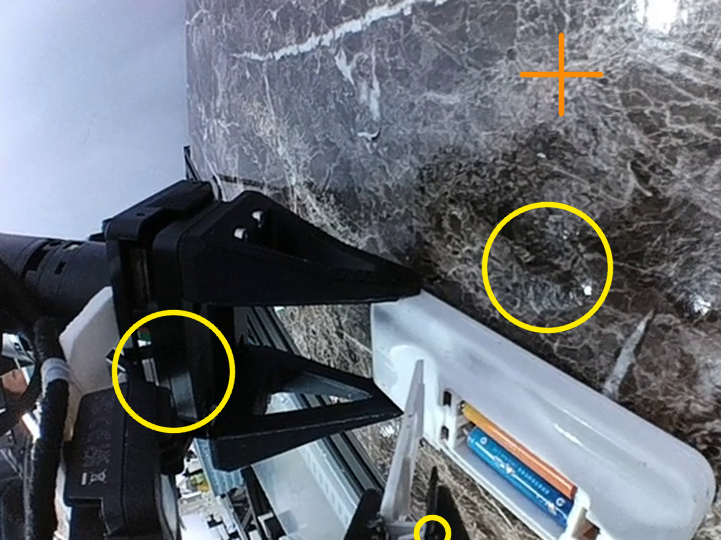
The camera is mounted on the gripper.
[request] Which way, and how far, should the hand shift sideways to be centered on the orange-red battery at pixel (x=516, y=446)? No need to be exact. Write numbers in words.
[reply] Twenty-nine millimetres to the right
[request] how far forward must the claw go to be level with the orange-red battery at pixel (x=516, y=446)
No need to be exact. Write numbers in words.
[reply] Twenty-two millimetres
